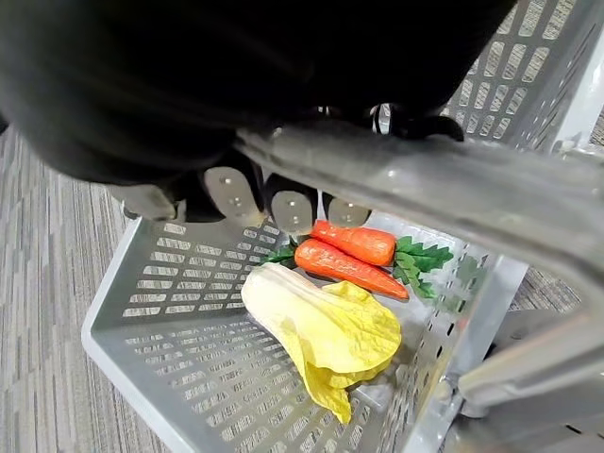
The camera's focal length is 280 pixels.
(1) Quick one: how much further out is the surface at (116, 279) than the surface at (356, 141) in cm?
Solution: 18.3cm
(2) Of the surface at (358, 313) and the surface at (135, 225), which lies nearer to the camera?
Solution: The surface at (135, 225)
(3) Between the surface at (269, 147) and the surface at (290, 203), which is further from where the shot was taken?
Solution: The surface at (290, 203)
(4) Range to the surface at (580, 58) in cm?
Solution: 14.0cm
